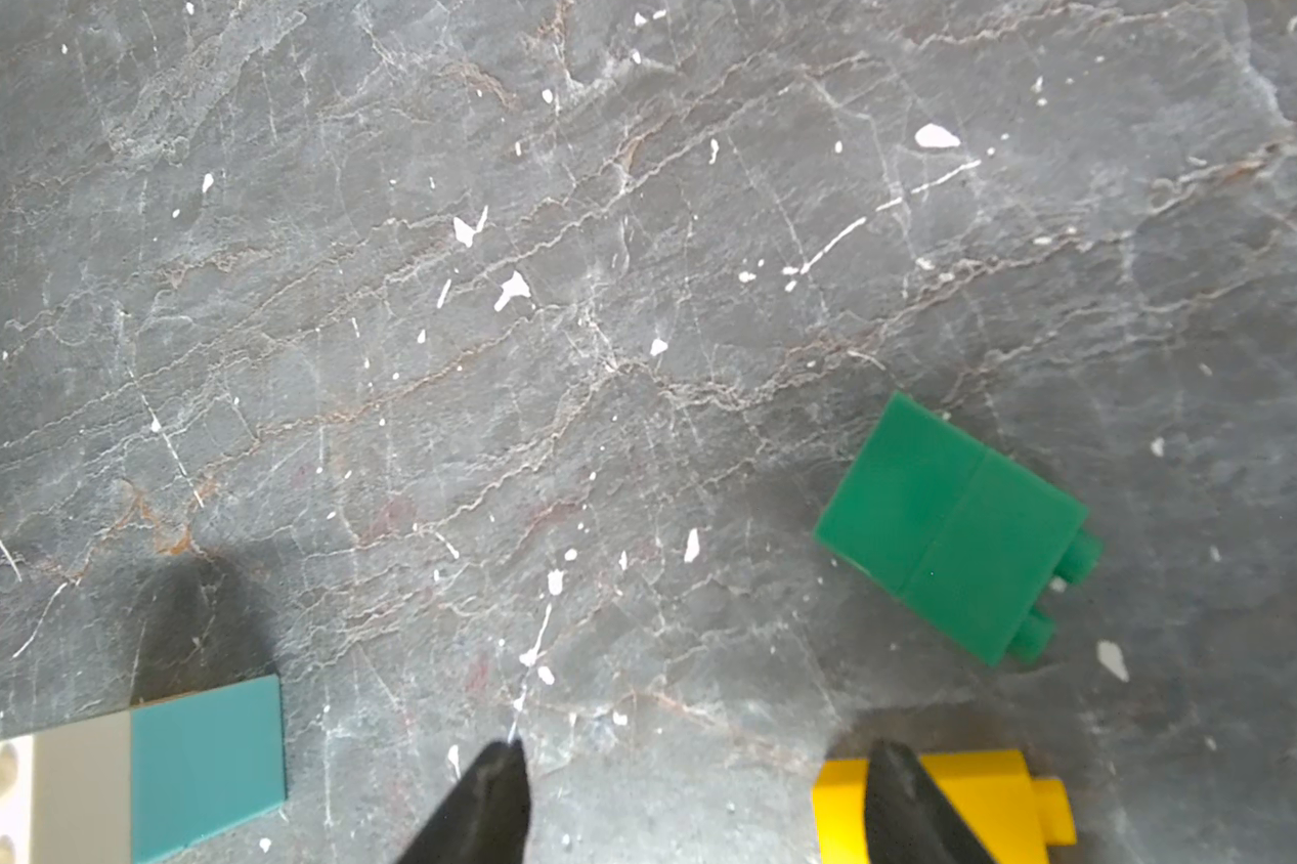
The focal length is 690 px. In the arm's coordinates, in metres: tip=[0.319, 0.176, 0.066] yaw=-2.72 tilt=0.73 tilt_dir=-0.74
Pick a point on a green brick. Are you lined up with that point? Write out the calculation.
Green brick: pixel (960, 530)
Spot straight below the gripper: (794, 688)
Offset right in the image ≈ 0.035 m
Offset up in the image ≈ 0.031 m
Image right, in the arm's axes = (cos(yaw), sin(yaw)) = (cos(-2.72), sin(-2.72)) = (-0.912, -0.409)
Image up, in the arm's axes = (-sin(yaw), cos(yaw)) = (0.409, -0.912)
Move = offset right · image right + offset up · image up = 0.035 · (-0.912, -0.409) + 0.031 · (0.409, -0.912) = (-0.019, -0.043) m
Goal = tip + move = (0.319, 0.176) + (-0.019, -0.043) = (0.300, 0.133) m
Distance to move = √((-0.019)² + (-0.043)²) = 0.047 m
Lined up (within 0.02 m)? 0.047 ≥ 0.02, so no
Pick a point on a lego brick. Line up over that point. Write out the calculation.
Lego brick: pixel (210, 778)
Spot straight below the gripper: (794, 688)
Offset right in the image ≈ -0.145 m
Offset up in the image ≈ -0.027 m
Image right, in the arm's axes = (cos(yaw), sin(yaw)) = (cos(-2.72), sin(-2.72)) = (-0.912, -0.409)
Image up, in the arm's axes = (-sin(yaw), cos(yaw)) = (0.409, -0.912)
Move = offset right · image right + offset up · image up = -0.145 · (-0.912, -0.409) + (-0.027) · (0.409, -0.912) = (0.121, 0.084) m
Goal = tip + move = (0.319, 0.176) + (0.121, 0.084) = (0.440, 0.260) m
Distance to move = √(0.121² + 0.084²) = 0.147 m
Lined up already (within 0.02 m)? 0.147 ≥ 0.02, so no
